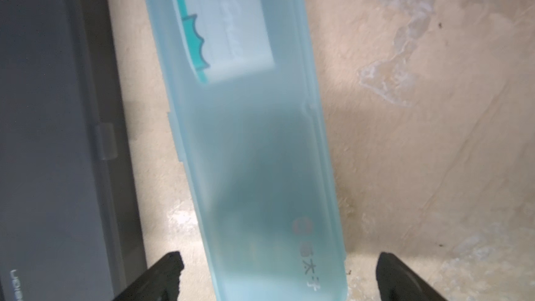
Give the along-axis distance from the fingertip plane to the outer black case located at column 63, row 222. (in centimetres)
~1.9 centimetres
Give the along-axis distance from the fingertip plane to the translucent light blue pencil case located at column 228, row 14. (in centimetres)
~5.1 centimetres
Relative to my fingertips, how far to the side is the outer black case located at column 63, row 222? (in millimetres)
116 millimetres left
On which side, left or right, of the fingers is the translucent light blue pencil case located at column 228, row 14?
left
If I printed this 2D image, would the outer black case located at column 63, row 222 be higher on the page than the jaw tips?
yes
